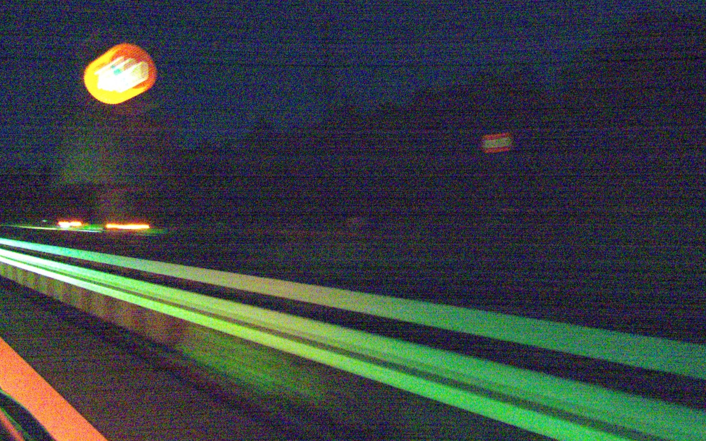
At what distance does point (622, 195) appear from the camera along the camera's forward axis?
2366cm

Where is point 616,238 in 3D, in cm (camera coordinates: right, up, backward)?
(1294, -85, -2081)

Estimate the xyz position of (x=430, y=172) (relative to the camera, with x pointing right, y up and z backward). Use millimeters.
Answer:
(5733, 3453, -31390)

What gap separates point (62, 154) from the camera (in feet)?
30.3

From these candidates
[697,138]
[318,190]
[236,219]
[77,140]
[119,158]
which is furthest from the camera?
[236,219]

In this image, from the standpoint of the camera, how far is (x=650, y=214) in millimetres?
22215

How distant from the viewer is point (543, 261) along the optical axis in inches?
699

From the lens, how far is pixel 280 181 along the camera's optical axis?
4609 centimetres

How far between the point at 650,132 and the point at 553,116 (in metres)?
7.70

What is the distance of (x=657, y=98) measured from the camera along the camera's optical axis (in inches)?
867

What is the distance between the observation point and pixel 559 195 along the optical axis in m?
24.7

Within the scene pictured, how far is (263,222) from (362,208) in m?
11.9

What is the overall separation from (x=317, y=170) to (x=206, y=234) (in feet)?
41.6

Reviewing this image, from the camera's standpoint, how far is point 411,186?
33.0 meters

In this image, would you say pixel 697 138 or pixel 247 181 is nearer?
pixel 697 138

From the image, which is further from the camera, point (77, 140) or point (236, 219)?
point (236, 219)

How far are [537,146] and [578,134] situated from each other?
8.48ft

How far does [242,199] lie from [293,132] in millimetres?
9486

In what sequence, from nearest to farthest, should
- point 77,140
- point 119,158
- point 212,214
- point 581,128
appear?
point 77,140
point 119,158
point 581,128
point 212,214

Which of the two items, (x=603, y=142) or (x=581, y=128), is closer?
(x=603, y=142)

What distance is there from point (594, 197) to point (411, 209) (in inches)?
500

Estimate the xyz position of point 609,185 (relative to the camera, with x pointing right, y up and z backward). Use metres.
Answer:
(15.00, 2.01, -24.67)

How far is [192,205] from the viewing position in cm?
5436
